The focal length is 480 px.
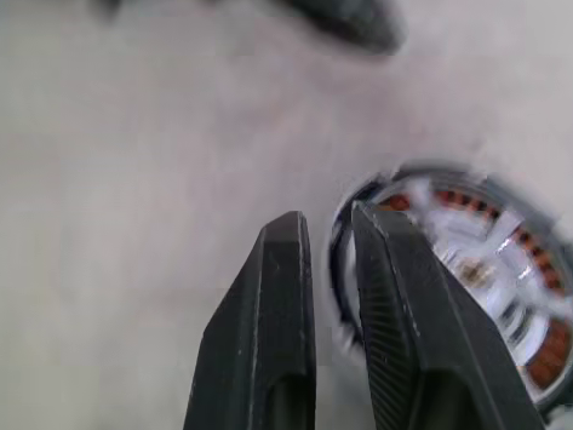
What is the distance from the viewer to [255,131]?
21.3 centimetres

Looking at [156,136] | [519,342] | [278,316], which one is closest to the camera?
[278,316]

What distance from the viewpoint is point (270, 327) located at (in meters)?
0.064

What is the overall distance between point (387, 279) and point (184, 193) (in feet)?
0.445

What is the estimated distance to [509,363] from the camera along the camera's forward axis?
62 millimetres

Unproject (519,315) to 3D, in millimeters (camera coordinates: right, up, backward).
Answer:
(77, -33, -159)

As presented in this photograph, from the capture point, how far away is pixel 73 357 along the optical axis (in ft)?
0.514

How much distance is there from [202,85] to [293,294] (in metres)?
0.176

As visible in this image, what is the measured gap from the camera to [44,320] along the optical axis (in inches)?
6.38

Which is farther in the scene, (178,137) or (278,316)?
(178,137)

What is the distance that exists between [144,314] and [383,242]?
113 millimetres

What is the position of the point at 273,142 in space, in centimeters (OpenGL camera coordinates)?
(-0.6, 3.2, -21.0)

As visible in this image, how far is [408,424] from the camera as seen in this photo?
0.064m

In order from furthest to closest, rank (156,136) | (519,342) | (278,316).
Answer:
1. (156,136)
2. (519,342)
3. (278,316)

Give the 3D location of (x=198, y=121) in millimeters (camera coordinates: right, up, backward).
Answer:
(-40, 42, -213)

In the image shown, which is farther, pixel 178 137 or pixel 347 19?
pixel 178 137

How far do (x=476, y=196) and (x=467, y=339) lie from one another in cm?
12.7

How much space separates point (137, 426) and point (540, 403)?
0.412 feet

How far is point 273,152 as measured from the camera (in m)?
0.208

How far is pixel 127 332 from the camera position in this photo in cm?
16.2

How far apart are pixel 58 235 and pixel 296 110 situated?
0.372 feet

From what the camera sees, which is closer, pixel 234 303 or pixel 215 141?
pixel 234 303

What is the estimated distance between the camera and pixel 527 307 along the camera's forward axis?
160 millimetres
